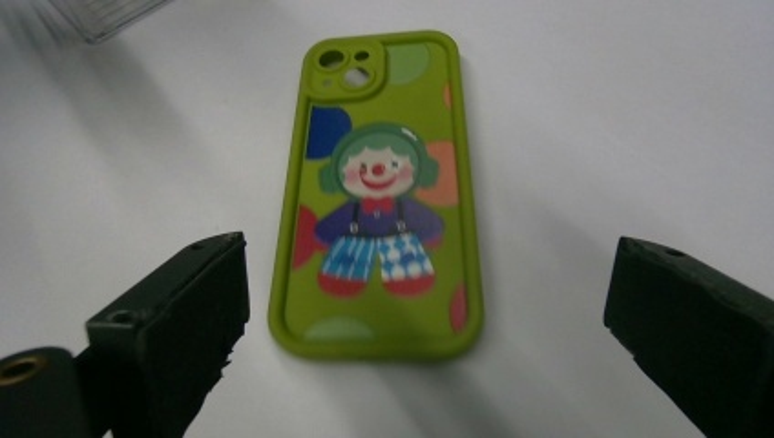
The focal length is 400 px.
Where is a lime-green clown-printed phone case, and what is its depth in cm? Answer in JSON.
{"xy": [376, 283], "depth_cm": 14.2}
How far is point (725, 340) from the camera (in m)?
0.064
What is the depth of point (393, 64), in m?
0.189
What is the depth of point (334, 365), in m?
0.144
